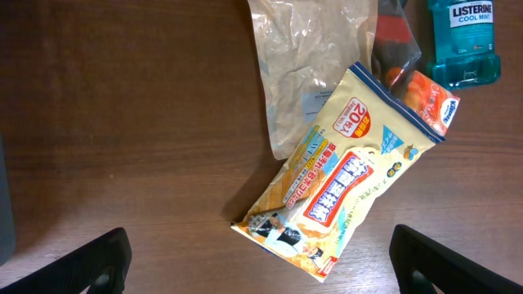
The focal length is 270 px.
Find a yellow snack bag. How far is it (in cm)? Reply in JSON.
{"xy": [351, 184], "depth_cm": 28.5}
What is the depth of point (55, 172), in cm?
27.6
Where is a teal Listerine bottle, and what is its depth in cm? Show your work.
Pixel: (463, 41)
Edge pixels: (435, 44), (494, 44)
Apparent size = 494 - 435 = 59 px
Physical size ≈ 6.7 cm
Depth = focal length * physical size / apparent size = 270 * 6.7 / 59 = 30.7 cm
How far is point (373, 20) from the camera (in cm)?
29.6
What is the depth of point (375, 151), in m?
0.278
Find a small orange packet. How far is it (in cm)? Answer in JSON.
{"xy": [429, 94], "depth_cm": 31.1}
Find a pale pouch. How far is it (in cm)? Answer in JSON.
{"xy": [306, 73], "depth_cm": 29.2}
